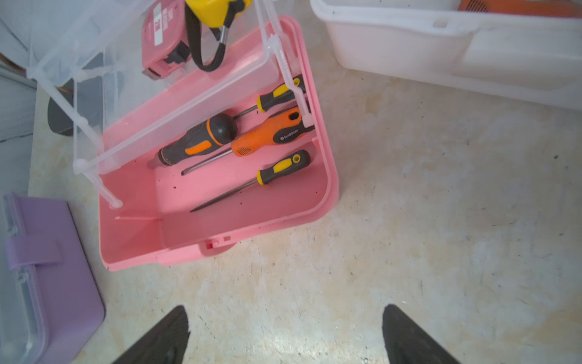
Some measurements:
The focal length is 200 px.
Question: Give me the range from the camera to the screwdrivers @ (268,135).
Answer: 0.203 m

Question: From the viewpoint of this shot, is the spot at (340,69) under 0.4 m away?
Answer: yes

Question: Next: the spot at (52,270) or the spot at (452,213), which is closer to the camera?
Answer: the spot at (452,213)

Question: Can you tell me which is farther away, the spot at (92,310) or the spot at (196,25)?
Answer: the spot at (92,310)

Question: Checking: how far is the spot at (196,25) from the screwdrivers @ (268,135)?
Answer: 0.098 m

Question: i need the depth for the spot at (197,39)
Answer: 0.162 m

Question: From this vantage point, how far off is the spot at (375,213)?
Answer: 0.184 m

